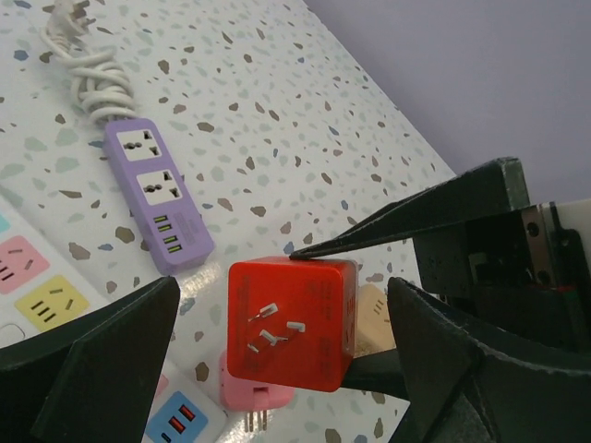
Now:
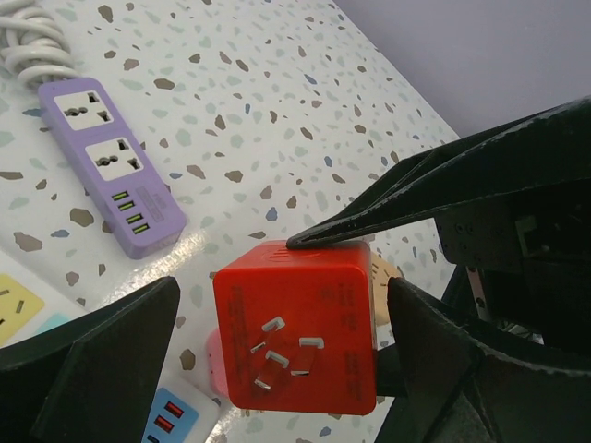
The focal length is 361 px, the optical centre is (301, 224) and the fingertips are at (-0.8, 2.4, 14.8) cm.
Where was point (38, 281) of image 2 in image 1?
[86, 284]
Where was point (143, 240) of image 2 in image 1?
[175, 259]
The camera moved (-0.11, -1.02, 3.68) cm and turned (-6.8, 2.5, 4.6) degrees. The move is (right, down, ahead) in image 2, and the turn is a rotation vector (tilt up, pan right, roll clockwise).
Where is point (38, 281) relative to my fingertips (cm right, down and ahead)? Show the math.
Match in image 1: (86, 284)
Lens distortion: small
With the camera's turn undone = (86, 284) rotated by (6.8, -2.5, -4.6) degrees = (72, 259)
Parallax in x = 72 - 38 = 34 px
Pixels from centre = 72 - 301 = -229 px
Depth = (focal length * move right - pixels from centre * move ahead) / parallax = (361 * (-0.11) - (-229) * 3.68) / 34 = (-39.71 - (-842.72)) / 34 = 803.01 / 34 = 23.6 cm
Right of the camera: about -17.4 cm
Down from the camera: about 3.8 cm
From the fingertips = (right, down, depth) - fingertips = (-17.4, 3.8, 23.6) - (-0.8, 2.4, 14.8) = (-16.6, 1.4, 8.8) cm
Between the fingers? no
